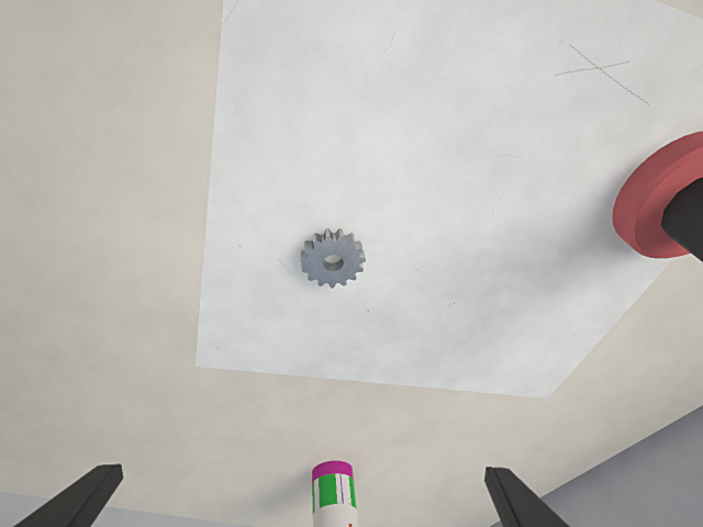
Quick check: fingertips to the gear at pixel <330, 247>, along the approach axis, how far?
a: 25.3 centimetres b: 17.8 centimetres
b
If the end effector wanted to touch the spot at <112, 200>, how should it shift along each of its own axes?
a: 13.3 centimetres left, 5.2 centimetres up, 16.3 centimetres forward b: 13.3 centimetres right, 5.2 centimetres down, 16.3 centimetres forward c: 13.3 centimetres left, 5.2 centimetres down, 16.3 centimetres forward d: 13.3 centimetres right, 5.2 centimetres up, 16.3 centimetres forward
a
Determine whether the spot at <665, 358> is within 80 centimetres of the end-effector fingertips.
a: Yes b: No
a
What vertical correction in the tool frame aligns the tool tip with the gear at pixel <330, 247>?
1.8 centimetres up
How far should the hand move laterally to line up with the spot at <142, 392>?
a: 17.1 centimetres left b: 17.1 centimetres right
a
